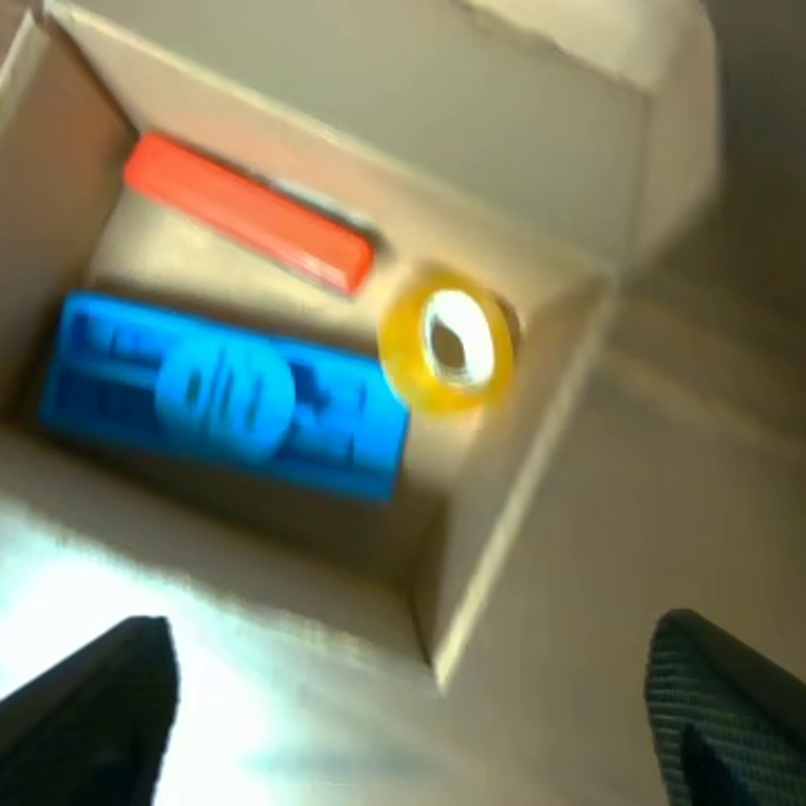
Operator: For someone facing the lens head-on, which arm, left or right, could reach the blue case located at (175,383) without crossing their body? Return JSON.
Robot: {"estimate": "right"}
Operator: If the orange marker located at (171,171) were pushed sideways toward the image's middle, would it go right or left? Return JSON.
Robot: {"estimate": "right"}
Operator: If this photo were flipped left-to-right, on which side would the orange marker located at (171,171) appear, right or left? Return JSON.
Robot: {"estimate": "right"}
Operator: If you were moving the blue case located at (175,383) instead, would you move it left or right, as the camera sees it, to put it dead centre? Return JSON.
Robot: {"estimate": "right"}
